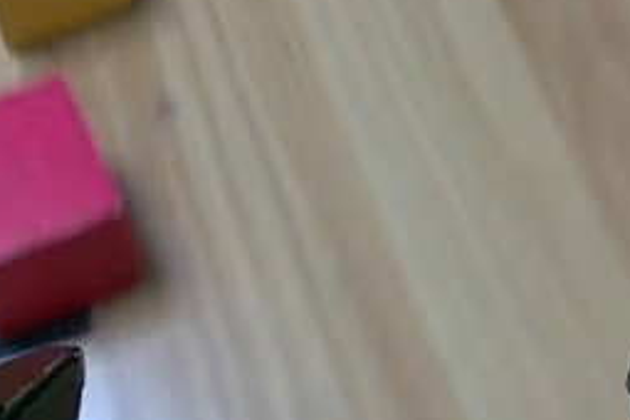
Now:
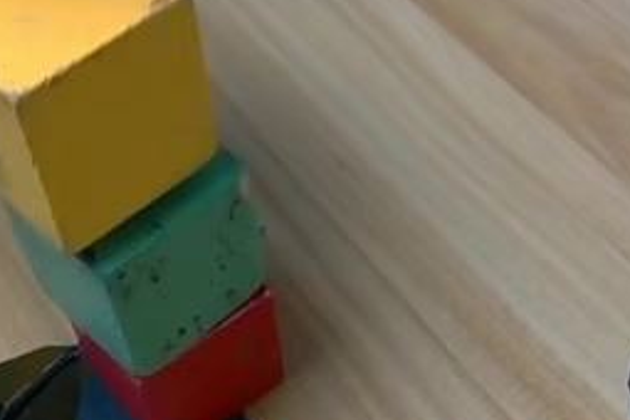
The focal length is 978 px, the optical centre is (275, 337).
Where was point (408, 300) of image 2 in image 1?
[299, 227]
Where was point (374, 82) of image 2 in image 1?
out of view
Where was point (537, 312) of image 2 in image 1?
[425, 279]
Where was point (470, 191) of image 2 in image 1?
[409, 119]
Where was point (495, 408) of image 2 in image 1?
[343, 373]
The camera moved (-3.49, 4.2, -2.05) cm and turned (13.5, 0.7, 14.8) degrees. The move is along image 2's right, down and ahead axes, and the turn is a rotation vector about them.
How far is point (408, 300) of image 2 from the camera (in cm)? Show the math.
Same point in image 1: (299, 227)
Lens distortion: small
Corrected for the turn = (299, 227) rotated by (-13.5, -0.7, -14.8) degrees = (288, 455)
Shift in y = 455 - 300 = 155 px
Pixels from centre = 455 - 337 = 118 px
Depth = (focal length * move down - pixels from centre * move ahead) / shift = (978 * 4.2 - 118 * (-2.05)) / 155 = (4107.6 - (-241.9)) / 155 = 4349.5 / 155 = 28.1 cm
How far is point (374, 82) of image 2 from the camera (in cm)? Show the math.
Same point in image 1: out of view, so can't triangulate
Depth by eye: about 33.7 cm
